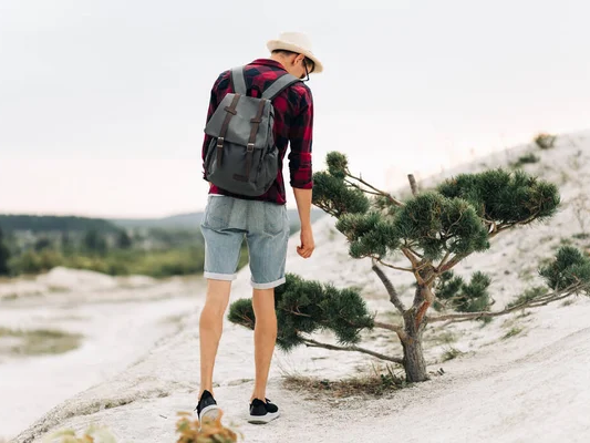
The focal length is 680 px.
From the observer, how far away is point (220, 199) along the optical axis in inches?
129

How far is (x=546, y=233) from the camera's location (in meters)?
8.66

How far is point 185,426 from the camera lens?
6.95 feet

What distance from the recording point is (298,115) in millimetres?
3303

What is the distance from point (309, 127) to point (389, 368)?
210 cm

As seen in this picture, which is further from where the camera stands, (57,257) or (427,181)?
(57,257)

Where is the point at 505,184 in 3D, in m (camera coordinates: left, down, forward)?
(-1.25, -0.22, 4.06)

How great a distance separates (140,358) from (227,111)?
5.23 metres

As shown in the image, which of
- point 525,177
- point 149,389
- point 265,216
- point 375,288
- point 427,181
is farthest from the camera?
point 427,181

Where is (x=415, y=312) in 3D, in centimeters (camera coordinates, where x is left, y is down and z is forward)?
(-77, 58, 437)

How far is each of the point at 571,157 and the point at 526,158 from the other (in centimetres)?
69

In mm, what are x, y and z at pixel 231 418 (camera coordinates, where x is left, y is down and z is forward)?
(348, 1082, 3768)

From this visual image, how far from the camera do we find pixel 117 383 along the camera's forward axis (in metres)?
5.35

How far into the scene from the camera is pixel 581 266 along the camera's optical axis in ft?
14.2

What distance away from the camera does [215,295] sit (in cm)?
335

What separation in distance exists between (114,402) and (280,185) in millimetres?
2109

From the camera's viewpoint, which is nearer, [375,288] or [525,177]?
[525,177]

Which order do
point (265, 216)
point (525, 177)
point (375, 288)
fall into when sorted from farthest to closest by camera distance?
point (375, 288) → point (525, 177) → point (265, 216)

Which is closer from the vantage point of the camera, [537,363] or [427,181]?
[537,363]

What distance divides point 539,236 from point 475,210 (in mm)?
5414

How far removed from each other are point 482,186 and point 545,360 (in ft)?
3.49

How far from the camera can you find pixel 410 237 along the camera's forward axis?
142 inches

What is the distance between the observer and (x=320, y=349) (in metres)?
6.23
